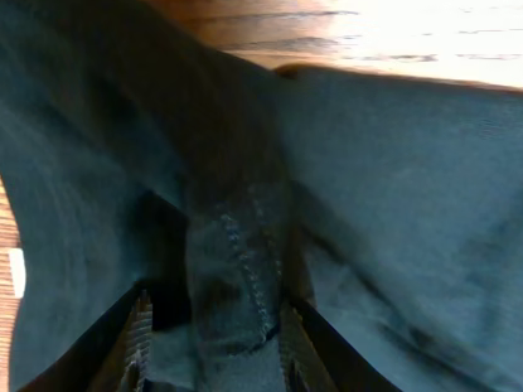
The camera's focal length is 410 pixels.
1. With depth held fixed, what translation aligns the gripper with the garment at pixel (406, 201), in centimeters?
Right: 6.2 centimeters and up: 0.3 centimeters
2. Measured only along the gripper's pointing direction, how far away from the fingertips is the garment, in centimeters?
Approx. 4.4 centimeters
